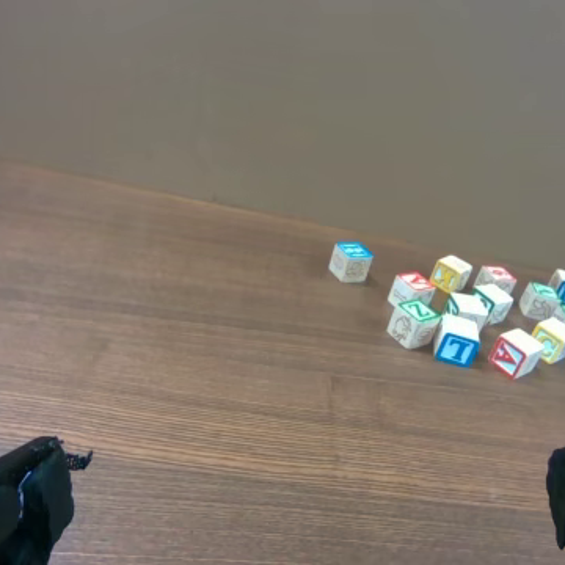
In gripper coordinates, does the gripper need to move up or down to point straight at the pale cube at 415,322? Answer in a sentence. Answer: Move down.
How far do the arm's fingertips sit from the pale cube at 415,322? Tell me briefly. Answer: roughly 0.342 m
